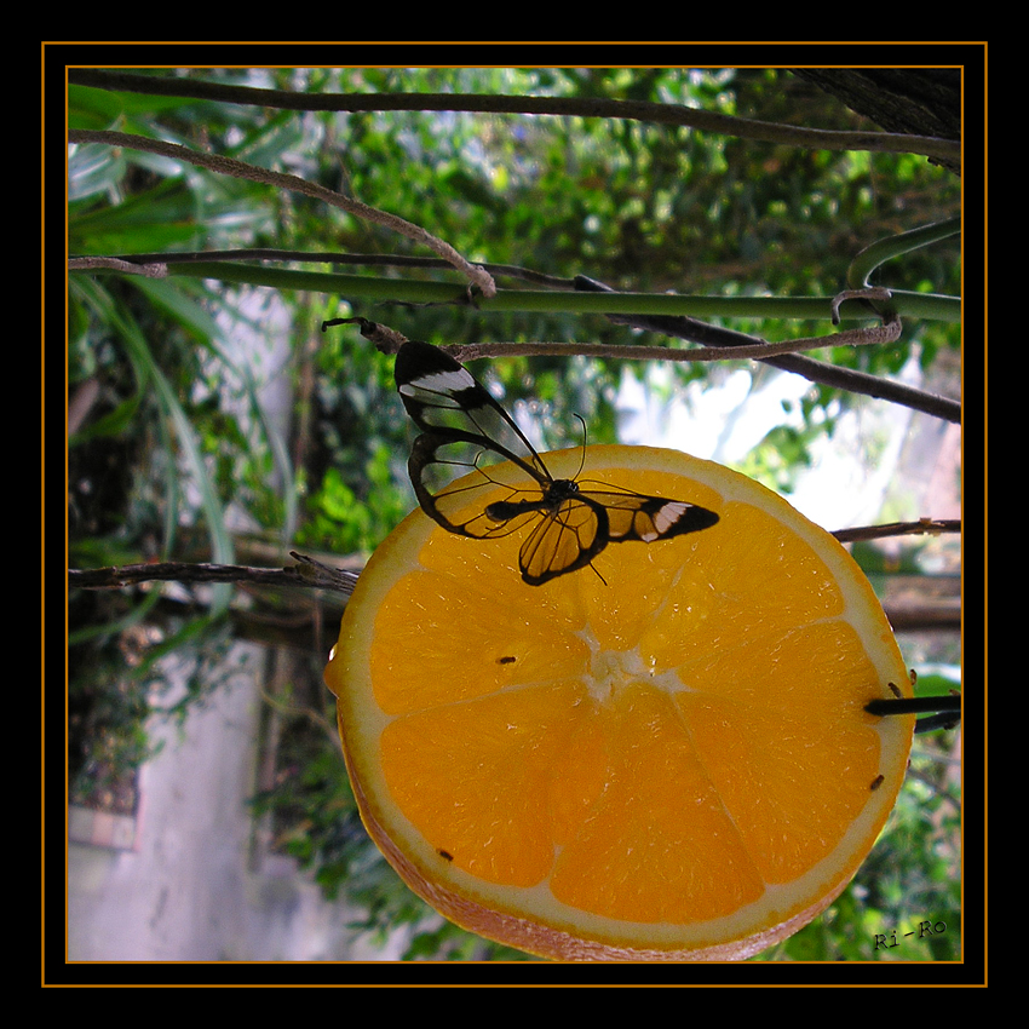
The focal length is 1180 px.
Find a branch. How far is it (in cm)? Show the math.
Location: (534, 104)
Edge pixels: (68, 74), (958, 141)
Apparent size = √((958 - 68)² + (141 - 74)²) = 893 px
Physical size ≈ 12.5 cm
Distance from the camera = focal length · physical size / apparent size = 1180 · 12.5 / 893 = 16.5 cm
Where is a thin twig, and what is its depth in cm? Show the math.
Location: (673, 355)
Edge pixels: (441, 348), (895, 340)
Apparent size = √((895 - 441)² + (348 - 340)²) = 454 px
Physical size ≈ 6.4 cm
Distance from the camera = focal length · physical size / apparent size = 1180 · 6.4 / 454 = 16.6 cm
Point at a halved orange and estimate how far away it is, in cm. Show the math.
Location: (626, 723)
Edge pixels: (340, 723), (912, 723)
Apparent size = 912 - 340 = 572 px
Physical size ≈ 8.2 cm
Distance from the camera = focal length · physical size / apparent size = 1180 · 8.2 / 572 = 16.9 cm
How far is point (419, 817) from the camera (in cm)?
16.7
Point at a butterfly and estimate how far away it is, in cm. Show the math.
Location: (539, 500)
Edge pixels: (394, 374), (667, 539)
Apparent size = √((667 - 394)² + (539 - 374)²) = 319 px
Physical size ≈ 4.2 cm
Distance from the camera = focal length · physical size / apparent size = 1180 · 4.2 / 319 = 15.5 cm
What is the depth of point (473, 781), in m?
0.169
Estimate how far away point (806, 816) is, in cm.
17.0
